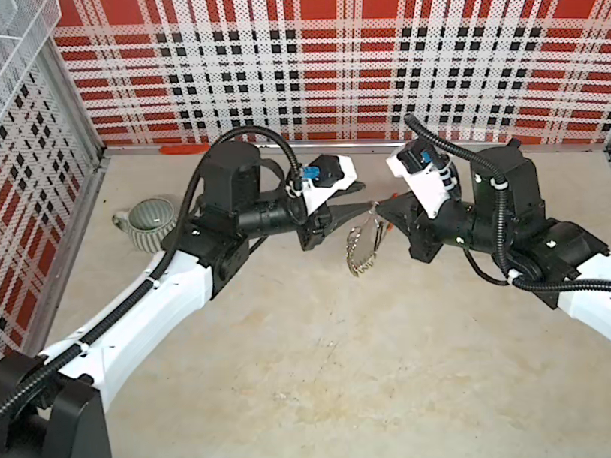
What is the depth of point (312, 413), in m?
0.866
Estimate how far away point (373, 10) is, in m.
1.041
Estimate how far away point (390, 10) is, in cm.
103.7
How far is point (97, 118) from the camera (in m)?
1.229
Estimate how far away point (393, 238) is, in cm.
109.0
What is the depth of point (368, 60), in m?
1.136
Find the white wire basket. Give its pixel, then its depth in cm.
(18, 24), 91.9 cm
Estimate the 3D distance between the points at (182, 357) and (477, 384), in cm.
49.3
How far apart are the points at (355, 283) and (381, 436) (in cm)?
27.8
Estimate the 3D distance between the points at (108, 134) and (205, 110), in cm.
23.8
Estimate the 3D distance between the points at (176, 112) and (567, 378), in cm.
94.2
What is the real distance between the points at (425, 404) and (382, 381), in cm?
7.6
